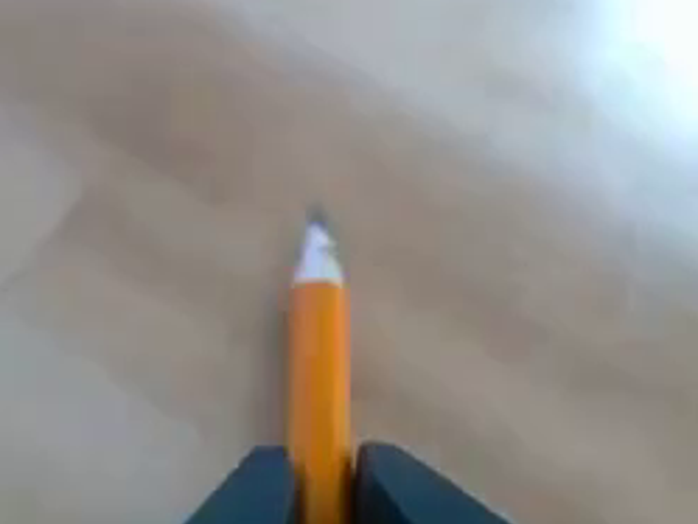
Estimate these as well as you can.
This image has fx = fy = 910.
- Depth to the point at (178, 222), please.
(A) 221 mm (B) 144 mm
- (B) 144 mm
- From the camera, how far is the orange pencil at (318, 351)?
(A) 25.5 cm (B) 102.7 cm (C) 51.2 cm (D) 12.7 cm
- (D) 12.7 cm
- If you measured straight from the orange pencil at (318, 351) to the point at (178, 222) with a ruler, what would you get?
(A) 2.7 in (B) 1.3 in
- (B) 1.3 in
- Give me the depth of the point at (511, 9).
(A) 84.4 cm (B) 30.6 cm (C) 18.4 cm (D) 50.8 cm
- (C) 18.4 cm
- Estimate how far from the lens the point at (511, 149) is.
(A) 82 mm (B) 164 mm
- (B) 164 mm
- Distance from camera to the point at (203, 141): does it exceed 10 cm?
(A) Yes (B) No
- (A) Yes
